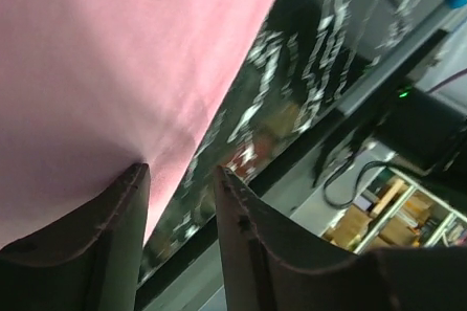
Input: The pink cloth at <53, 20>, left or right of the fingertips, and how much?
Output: left: 2.7 cm
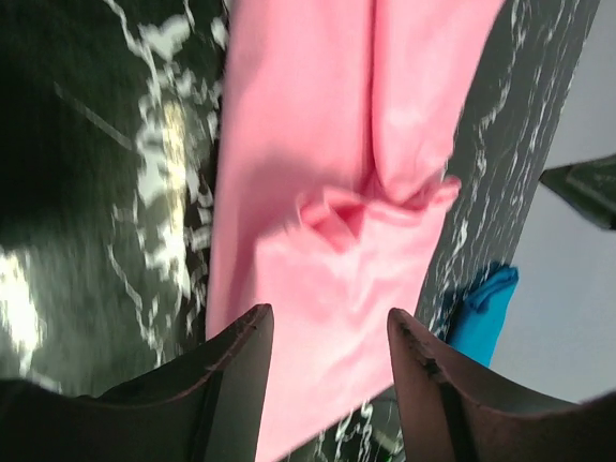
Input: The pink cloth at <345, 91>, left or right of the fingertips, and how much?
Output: right: 0.6 cm
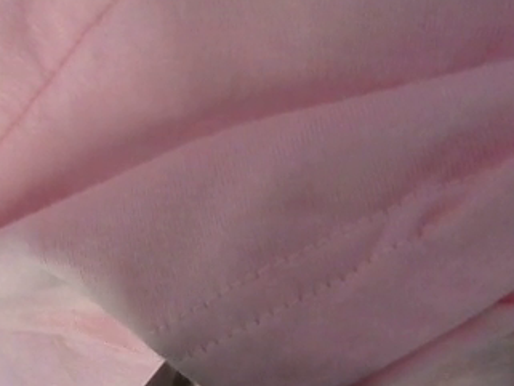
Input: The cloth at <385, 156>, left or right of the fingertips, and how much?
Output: right: 2.4 cm
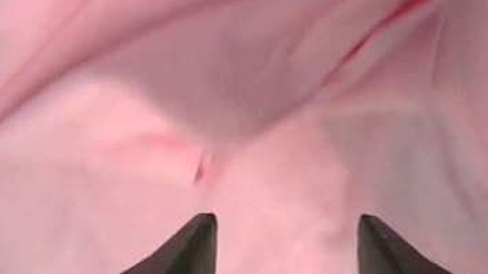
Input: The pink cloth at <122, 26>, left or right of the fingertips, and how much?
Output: left: 6.1 cm
